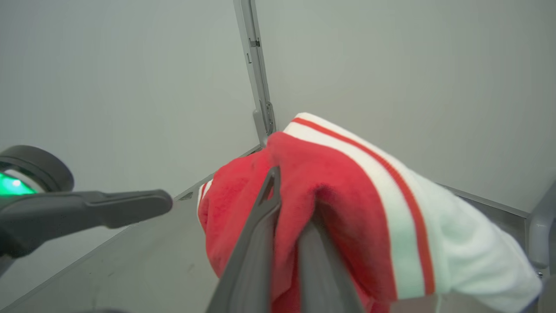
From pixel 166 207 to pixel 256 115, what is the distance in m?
0.836

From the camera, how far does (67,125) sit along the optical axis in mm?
504

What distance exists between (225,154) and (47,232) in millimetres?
788

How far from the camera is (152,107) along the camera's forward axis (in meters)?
0.629

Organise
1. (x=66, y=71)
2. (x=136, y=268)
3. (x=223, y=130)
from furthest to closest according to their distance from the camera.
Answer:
1. (x=223, y=130)
2. (x=136, y=268)
3. (x=66, y=71)

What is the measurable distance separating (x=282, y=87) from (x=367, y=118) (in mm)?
374

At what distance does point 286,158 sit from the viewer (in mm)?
101

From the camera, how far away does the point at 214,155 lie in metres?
0.842

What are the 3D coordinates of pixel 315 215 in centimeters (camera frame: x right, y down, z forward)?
(1.4, 2.2, 7.9)

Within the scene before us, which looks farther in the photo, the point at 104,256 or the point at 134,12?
the point at 104,256

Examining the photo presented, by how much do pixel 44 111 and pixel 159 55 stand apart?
0.303 metres

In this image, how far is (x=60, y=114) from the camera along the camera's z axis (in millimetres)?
490

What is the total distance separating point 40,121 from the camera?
46.7 cm

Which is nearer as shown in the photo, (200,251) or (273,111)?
(200,251)

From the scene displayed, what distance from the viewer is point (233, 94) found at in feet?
2.655

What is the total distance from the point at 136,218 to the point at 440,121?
711 mm

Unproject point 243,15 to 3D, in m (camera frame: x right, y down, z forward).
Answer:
(-0.122, -0.495, 0.745)

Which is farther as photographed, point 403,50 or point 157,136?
point 157,136

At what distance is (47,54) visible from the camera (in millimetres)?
450

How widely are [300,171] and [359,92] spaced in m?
0.691

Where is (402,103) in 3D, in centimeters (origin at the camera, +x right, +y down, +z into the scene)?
(36.7, -15.3, 61.8)

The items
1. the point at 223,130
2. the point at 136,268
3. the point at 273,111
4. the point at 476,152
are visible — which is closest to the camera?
the point at 476,152

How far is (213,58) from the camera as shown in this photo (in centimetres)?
71.2
